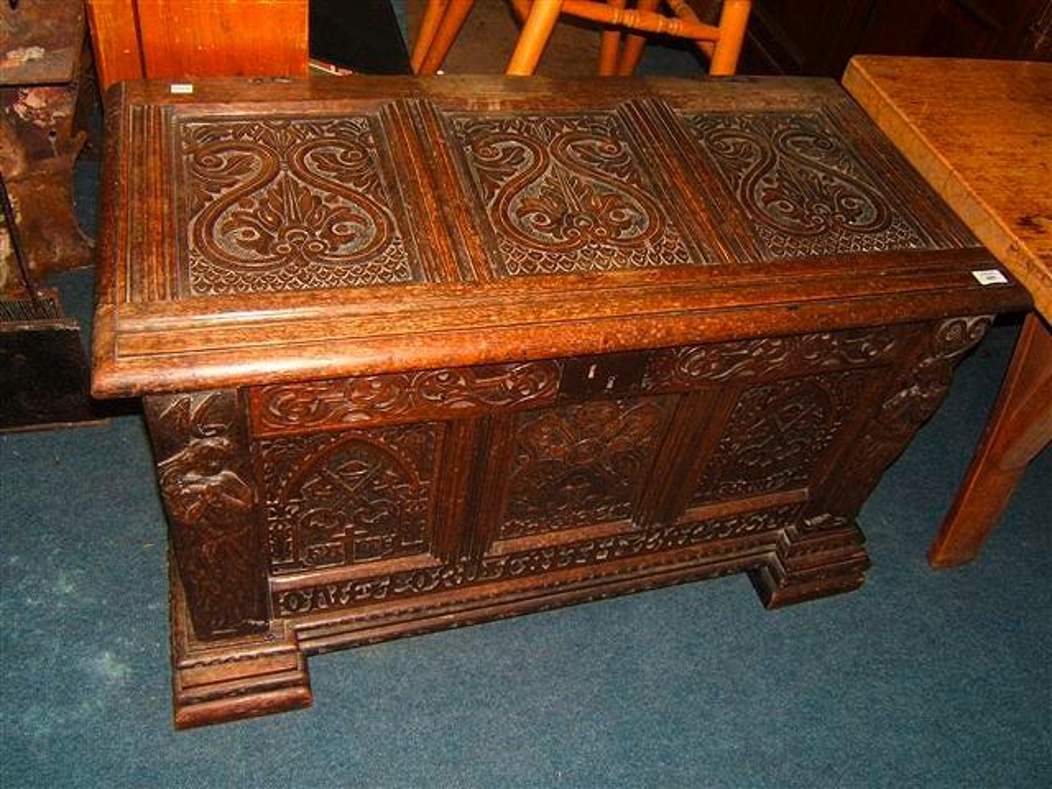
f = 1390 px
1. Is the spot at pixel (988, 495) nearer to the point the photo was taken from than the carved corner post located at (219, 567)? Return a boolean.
False
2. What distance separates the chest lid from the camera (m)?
1.90
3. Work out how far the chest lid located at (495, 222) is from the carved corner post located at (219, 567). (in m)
0.61
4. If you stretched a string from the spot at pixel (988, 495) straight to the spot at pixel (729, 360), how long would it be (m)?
0.73
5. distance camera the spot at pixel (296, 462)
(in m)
1.88
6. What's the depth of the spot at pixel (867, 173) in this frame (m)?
2.11
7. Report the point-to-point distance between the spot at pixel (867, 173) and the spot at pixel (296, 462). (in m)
0.96
